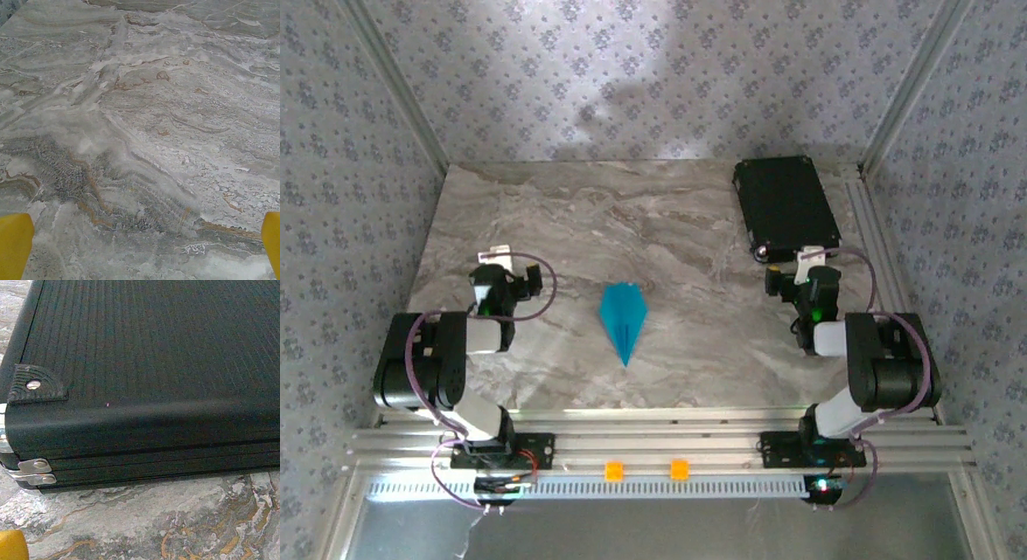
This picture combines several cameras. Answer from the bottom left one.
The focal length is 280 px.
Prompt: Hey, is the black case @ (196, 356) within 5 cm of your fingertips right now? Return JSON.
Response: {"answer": false}

